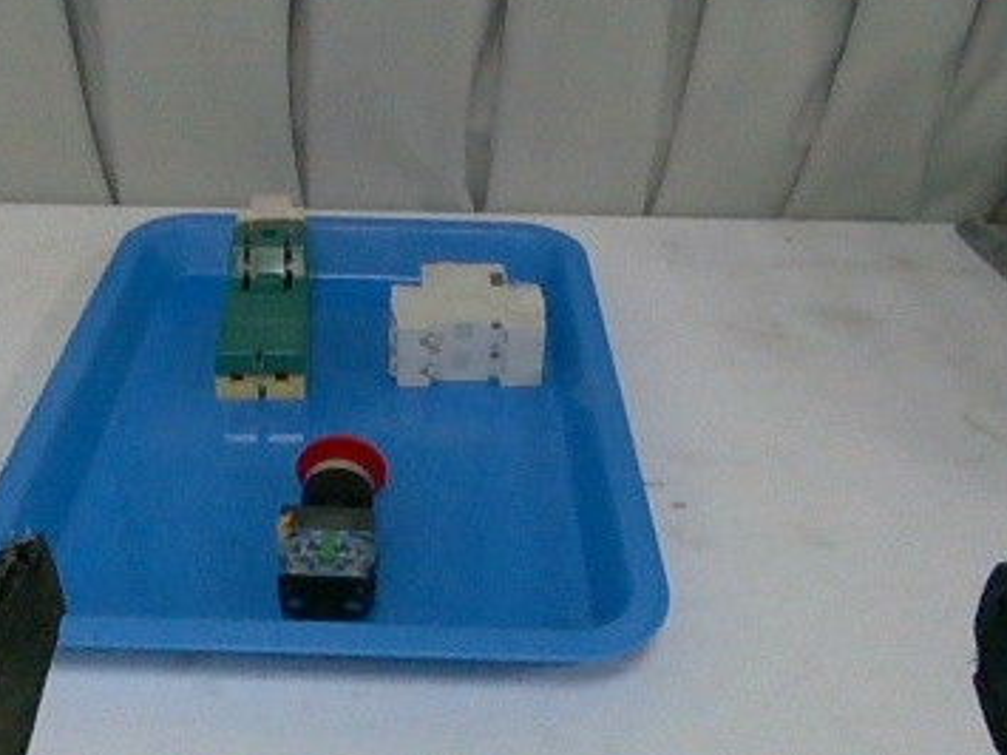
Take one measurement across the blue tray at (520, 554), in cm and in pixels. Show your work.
Real span: about 26.1 cm
Edges: (25, 427), (632, 446)
Span in the image = sqrt((632 - 25)^2 + (446 - 427)^2) = 607 px
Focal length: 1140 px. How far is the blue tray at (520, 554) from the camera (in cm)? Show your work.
Depth = focal length * real span / span in the image = 1140 * 26.1 / 607 = 49.0 cm
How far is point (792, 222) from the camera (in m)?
0.746
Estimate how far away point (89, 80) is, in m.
0.681
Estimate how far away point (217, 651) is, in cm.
40.0
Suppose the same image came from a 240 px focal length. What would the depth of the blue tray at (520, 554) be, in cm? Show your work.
Depth = focal length * real span / span in the image = 240 * 26.1 / 607 = 10.3 cm
